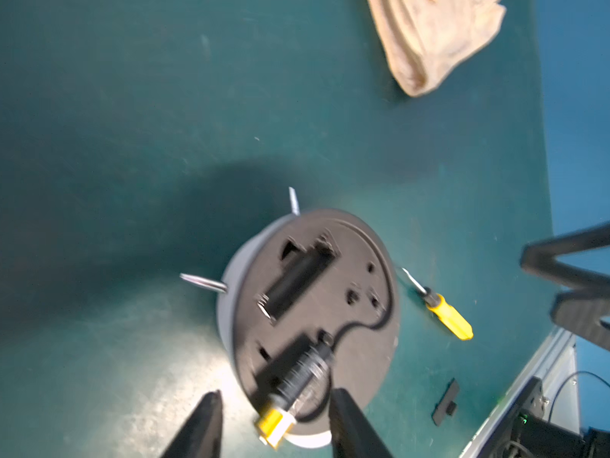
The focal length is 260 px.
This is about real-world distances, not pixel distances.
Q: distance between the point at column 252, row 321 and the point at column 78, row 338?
90 millimetres

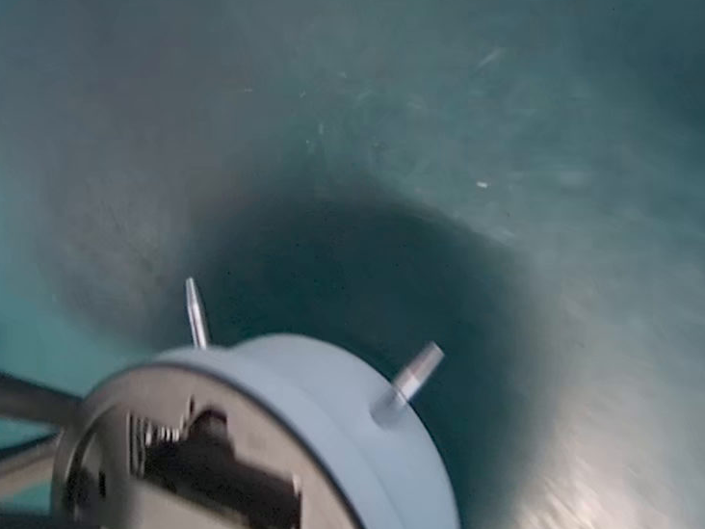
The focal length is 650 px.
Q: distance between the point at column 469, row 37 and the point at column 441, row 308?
68 millimetres

